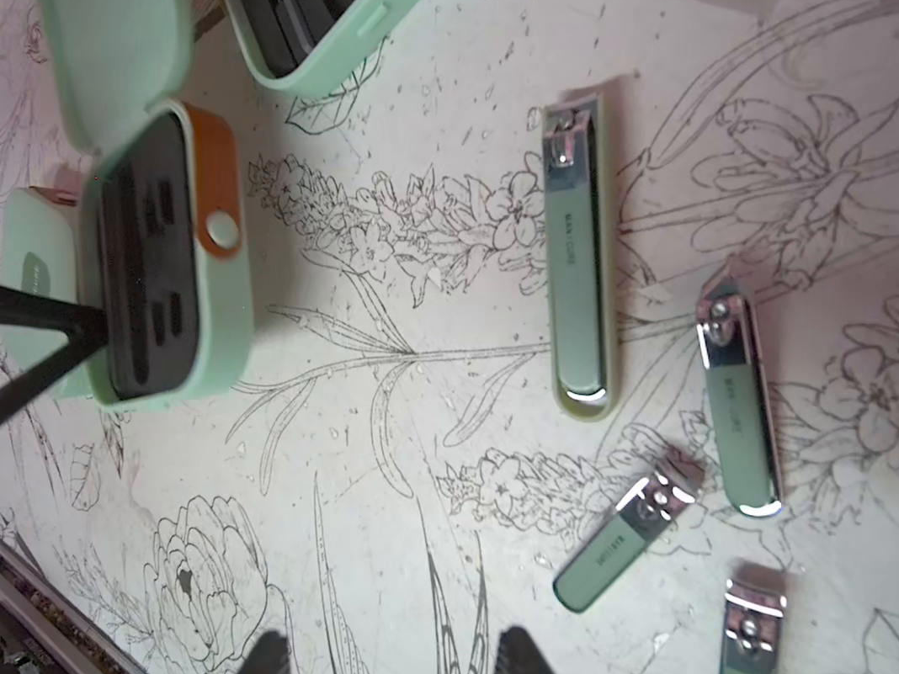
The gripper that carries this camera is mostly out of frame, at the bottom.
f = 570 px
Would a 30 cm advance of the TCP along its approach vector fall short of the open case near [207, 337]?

no

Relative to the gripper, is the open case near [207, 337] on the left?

yes

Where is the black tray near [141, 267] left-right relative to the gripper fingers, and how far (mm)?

left by 106

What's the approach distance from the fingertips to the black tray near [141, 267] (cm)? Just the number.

16.1

